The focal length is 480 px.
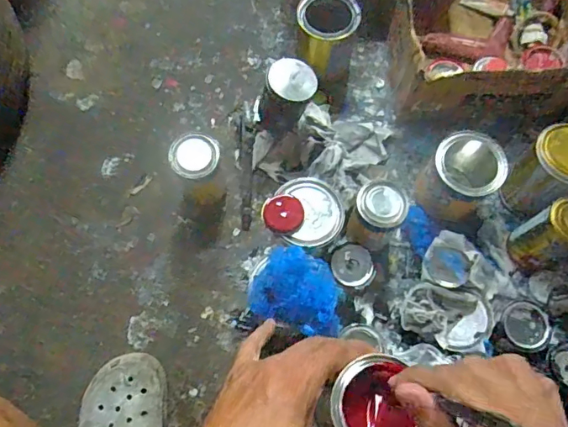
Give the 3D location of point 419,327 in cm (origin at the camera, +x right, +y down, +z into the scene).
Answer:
(20.0, 16.7, 70.7)

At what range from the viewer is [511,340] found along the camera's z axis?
69.3 cm

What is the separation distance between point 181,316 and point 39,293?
0.233 meters

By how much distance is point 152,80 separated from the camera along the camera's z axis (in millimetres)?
911

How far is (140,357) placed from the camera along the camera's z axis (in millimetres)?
687

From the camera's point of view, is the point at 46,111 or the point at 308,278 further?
the point at 46,111

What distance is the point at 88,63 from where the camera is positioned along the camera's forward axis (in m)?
0.921

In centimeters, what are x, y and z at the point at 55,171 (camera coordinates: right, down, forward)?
(-39.8, -7.4, 83.9)

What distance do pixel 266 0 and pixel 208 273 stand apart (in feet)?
1.871

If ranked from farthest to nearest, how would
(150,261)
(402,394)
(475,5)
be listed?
(475,5) → (150,261) → (402,394)

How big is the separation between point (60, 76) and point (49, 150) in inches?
5.98

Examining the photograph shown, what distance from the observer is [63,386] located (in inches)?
28.01

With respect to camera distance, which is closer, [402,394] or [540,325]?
[402,394]

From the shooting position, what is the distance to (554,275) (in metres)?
0.769

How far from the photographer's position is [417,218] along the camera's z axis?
0.785 metres

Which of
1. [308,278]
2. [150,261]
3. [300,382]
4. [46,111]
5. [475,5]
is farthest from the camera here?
[475,5]

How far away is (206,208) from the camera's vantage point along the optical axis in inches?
32.13

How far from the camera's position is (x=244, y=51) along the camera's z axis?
3.054 feet

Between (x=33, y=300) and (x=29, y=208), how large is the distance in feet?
0.521

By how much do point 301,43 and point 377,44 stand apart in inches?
6.03

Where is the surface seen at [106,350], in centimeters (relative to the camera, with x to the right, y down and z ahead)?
(-27.0, 20.9, 73.1)

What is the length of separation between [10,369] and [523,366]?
721 mm
